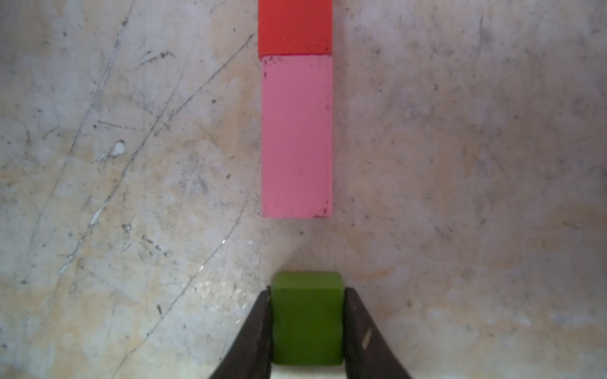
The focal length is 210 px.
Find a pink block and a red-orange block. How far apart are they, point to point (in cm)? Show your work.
Pink block: pixel (298, 76), depth ≈ 8.5 cm
Red-orange block: pixel (296, 22), depth ≈ 8.4 cm
Difference across the image ≈ 2.0 cm
Depth difference = 8.5 - 8.4 = 0.1 cm
Distance = sqrt(difference across the image^2 + depth difference^2) = sqrt(2.0^2 + 0.1^2) = 2.0 cm
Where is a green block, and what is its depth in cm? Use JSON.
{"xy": [306, 294], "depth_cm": 8.7}
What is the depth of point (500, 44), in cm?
9.5
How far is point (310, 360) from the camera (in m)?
0.09
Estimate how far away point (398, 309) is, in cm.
9.9
